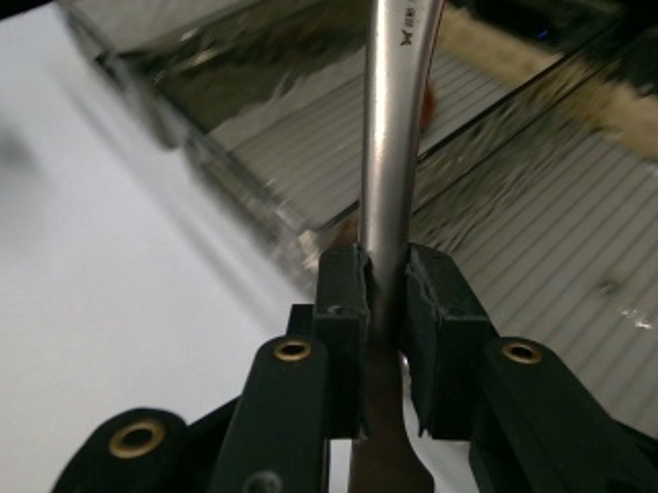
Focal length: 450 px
### Compute the depth of the point at [179, 136] in camera coordinates. In centimeters, please. A rough figure will do. Spell it out.
twenty-seven centimetres

### What distance is the knife at [391, 124] from the camera at, in centimeters? A rough figure will do. Spell it out.
nine centimetres

### Which object lies further away from the lens, the point at [9, 446] or the point at [130, 237]?
the point at [130, 237]

### In terms of distance from the camera, does the point at [89, 120] exceed the point at [593, 200]? (yes/no)
yes

### Guess how far the point at [305, 286] is from the lens. In centimeters, please. A rough figure will do. Spell it out.
twenty-five centimetres

